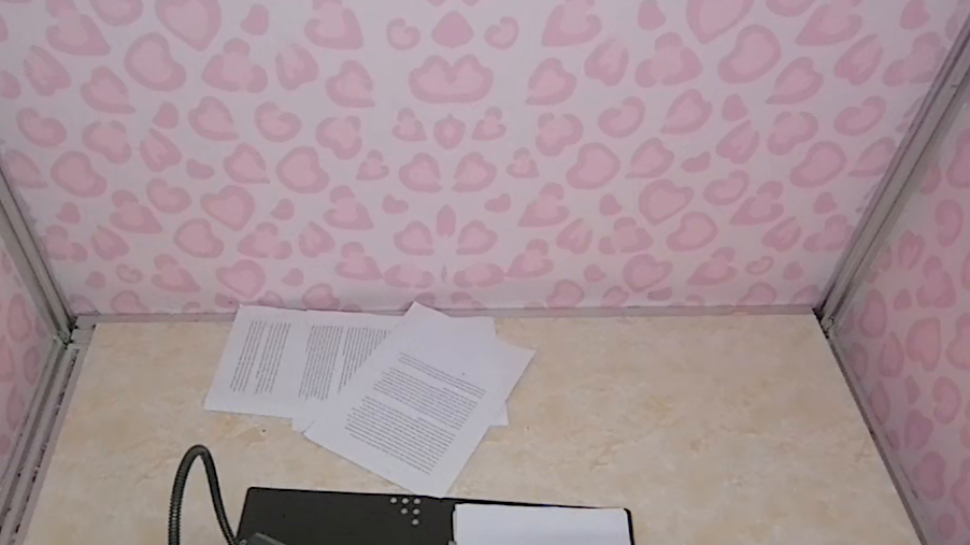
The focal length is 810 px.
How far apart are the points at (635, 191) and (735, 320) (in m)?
0.280
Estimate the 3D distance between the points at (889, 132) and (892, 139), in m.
0.013
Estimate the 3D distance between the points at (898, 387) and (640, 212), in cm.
43.1
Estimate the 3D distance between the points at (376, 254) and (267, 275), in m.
0.171
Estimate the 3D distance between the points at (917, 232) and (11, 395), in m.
1.268
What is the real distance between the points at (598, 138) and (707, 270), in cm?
30.5
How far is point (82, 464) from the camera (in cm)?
107.0
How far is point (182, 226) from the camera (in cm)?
114.2
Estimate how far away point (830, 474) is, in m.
1.053
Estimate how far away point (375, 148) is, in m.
1.057
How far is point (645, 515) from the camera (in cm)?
101.1
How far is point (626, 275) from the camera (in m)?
1.224
